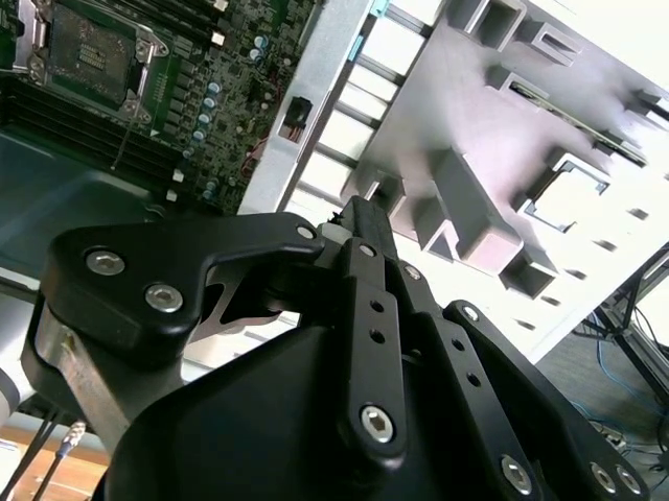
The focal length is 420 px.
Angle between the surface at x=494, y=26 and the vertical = 18 deg
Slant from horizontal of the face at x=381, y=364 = 82 deg
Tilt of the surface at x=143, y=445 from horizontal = 89 deg
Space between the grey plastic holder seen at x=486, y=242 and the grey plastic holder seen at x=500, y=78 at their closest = 51 mm
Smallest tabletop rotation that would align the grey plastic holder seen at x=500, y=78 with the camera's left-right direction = 27 deg
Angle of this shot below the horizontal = 56 deg
